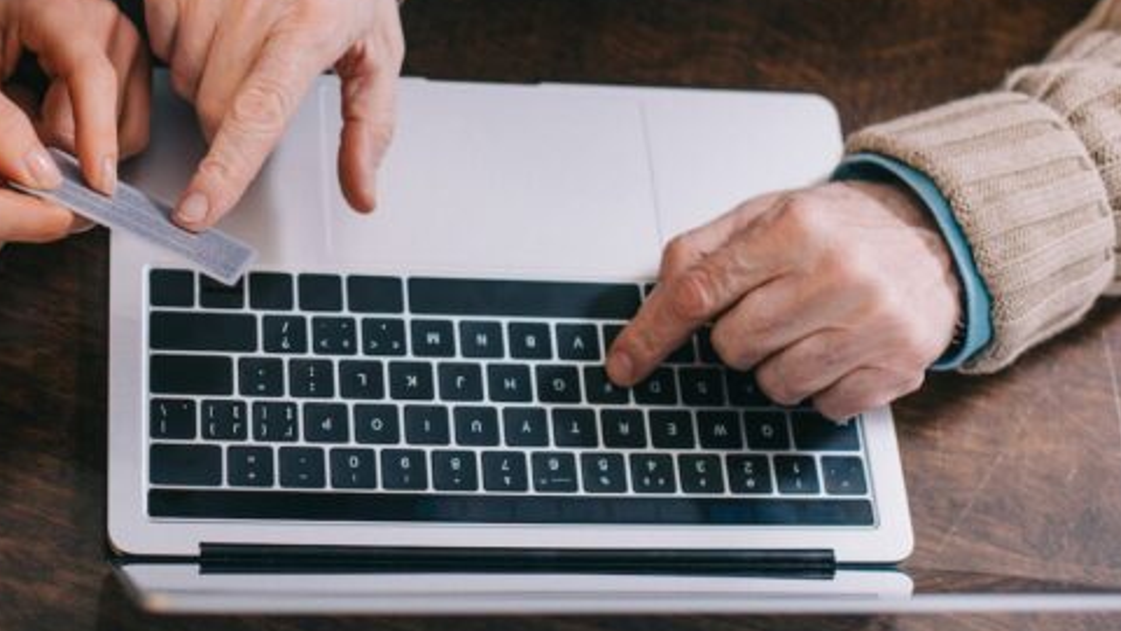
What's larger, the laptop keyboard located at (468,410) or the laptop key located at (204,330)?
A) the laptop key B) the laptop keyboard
B

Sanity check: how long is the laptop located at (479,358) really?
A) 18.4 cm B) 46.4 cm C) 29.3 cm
C

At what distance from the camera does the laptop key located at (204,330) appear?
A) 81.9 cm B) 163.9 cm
A

